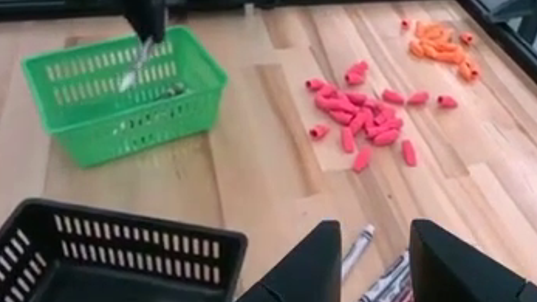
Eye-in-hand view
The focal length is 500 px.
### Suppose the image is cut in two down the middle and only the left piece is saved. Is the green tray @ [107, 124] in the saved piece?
yes

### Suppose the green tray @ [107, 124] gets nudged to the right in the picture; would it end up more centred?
yes

